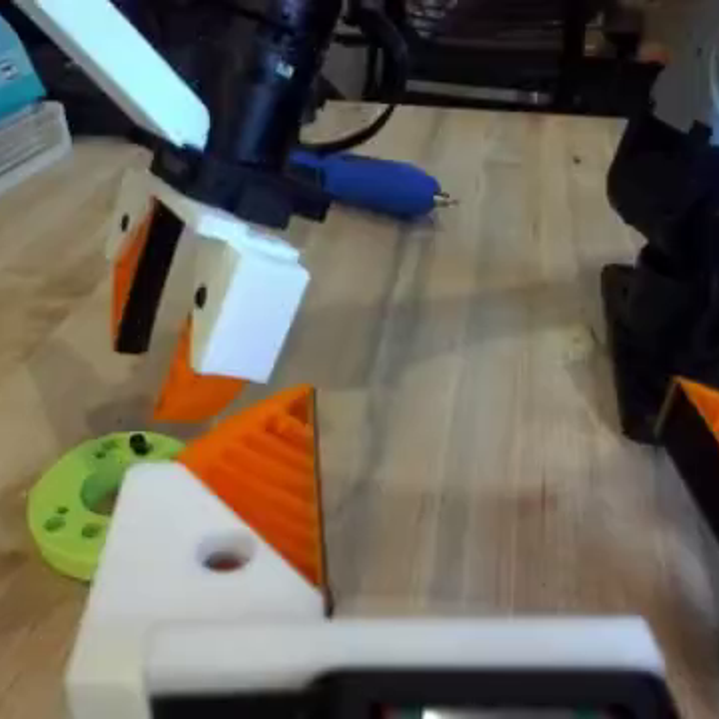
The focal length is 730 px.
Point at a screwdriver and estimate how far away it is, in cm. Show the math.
Location: (384, 186)
Edges: (364, 208), (377, 157)
Size in the image = sqrt((377 - 364)**2 + (208 - 157)**2) = 53 px
True size ~ 4.5 cm
Distance from the camera = focal length * true size / size in the image = 730 * 4.5 / 53 = 62.0 cm
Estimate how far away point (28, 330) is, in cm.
51.5
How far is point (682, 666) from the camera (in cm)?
30.7
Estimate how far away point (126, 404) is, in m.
0.448
